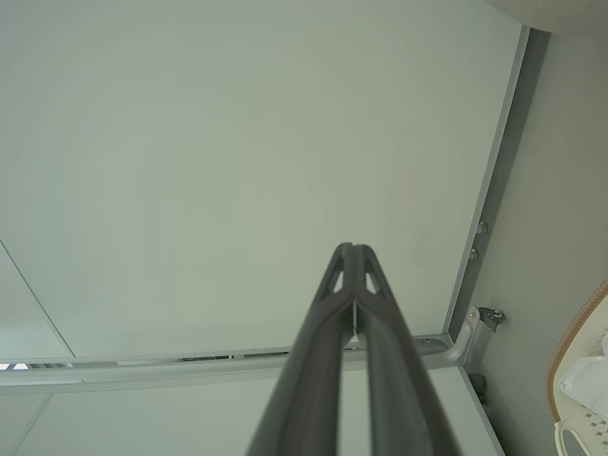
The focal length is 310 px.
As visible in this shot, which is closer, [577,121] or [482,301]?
[577,121]

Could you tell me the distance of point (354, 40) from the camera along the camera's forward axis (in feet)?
1.87

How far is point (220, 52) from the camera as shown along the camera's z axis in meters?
0.59

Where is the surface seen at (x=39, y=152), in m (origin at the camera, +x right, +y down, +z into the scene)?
(-0.537, -0.153, 0.682)

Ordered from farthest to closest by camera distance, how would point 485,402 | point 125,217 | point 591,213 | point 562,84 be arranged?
1. point 485,402
2. point 125,217
3. point 562,84
4. point 591,213

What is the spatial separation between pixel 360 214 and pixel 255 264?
11.82 inches

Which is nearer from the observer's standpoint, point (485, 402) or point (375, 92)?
point (375, 92)

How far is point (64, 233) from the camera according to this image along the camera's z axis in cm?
77.7

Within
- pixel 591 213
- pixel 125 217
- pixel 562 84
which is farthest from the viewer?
pixel 125 217

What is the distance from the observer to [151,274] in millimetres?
841

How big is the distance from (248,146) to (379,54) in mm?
321

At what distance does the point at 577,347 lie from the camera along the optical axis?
1.248 ft

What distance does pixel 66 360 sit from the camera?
0.97m

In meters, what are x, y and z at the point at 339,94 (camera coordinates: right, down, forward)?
(0.072, -0.269, 0.618)

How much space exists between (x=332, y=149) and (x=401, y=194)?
19.7cm

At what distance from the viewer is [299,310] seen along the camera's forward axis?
0.90m

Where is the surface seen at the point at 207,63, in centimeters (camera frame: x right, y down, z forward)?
(-17.9, -30.9, 60.1)

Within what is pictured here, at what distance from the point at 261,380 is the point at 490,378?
2.117 feet

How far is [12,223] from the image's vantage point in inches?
30.02

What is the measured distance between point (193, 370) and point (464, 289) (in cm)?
85.5

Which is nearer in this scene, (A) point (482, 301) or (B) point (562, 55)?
(B) point (562, 55)

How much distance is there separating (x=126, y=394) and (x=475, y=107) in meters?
1.10

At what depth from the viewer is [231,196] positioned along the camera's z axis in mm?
731
